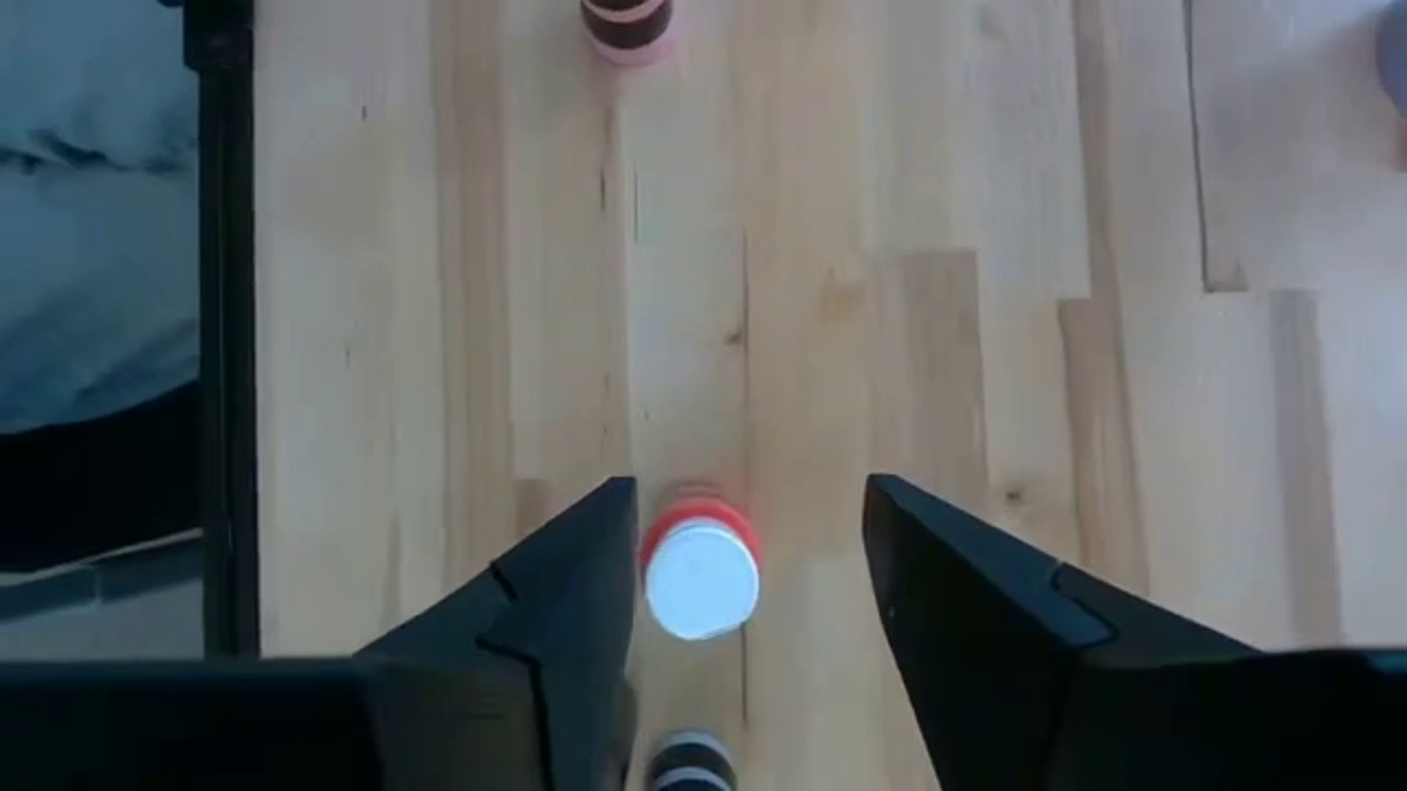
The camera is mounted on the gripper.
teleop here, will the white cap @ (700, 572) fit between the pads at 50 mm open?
Yes.

